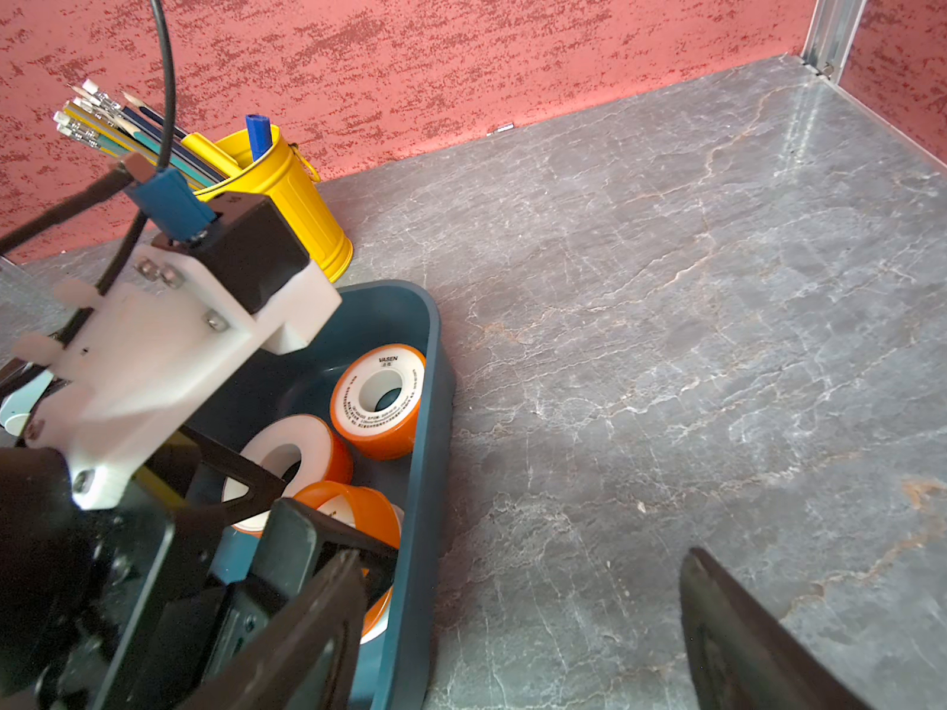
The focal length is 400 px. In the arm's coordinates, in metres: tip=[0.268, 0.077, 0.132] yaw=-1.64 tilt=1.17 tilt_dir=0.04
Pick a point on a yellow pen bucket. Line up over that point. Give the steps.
Yellow pen bucket: at (299, 203)
Spot straight below the gripper: (580, 637)
Error right in the image ≈ -0.203 m
Error up in the image ≈ 0.286 m
Image right, in the arm's axes = (cos(yaw), sin(yaw)) = (cos(-1.64), sin(-1.64)) = (-0.069, -0.998)
Image up, in the arm's axes = (-sin(yaw), cos(yaw)) = (0.998, -0.069)
Move = error right × image right + error up × image up = -0.203 × (-0.069, -0.998) + 0.286 × (0.998, -0.069) = (0.299, 0.183) m
New position = tip + move = (0.268, 0.077) + (0.299, 0.183) = (0.567, 0.260) m
Distance to move = √(0.299² + 0.183²) = 0.351 m
Already lined up (within 0.02 m)? 0.351 ≥ 0.02, so no
